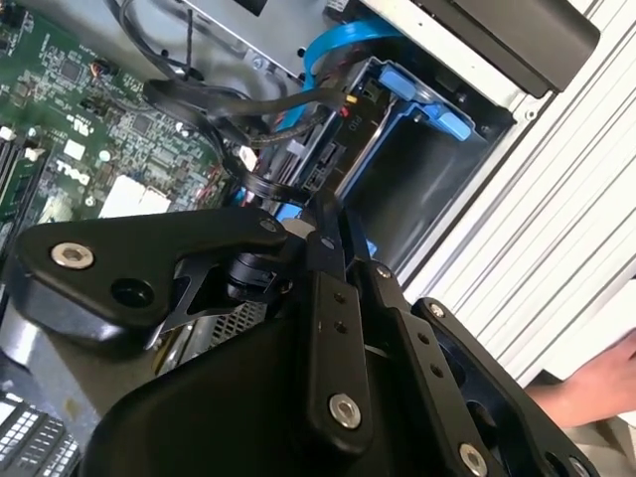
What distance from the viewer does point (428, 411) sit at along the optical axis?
73 mm

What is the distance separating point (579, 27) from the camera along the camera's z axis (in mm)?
158

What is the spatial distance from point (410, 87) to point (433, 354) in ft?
0.403

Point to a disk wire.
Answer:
[269,188]

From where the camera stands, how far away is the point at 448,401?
77 mm

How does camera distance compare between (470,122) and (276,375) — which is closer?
(276,375)

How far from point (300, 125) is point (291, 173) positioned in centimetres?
3.2

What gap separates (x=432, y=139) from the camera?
0.249m

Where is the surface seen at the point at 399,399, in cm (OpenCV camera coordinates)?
(1.7, 3.4, 8.2)

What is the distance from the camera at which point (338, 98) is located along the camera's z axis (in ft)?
0.578

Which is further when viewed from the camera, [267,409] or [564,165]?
[564,165]

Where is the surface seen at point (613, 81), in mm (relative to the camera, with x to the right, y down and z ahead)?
(243, -127, 318)

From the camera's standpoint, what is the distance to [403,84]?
169 millimetres

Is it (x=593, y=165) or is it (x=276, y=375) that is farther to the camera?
(x=593, y=165)

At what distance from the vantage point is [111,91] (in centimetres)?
29.4

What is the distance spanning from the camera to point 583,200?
0.358m

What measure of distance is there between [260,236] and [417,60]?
12.0 cm

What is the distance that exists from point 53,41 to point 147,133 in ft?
0.289
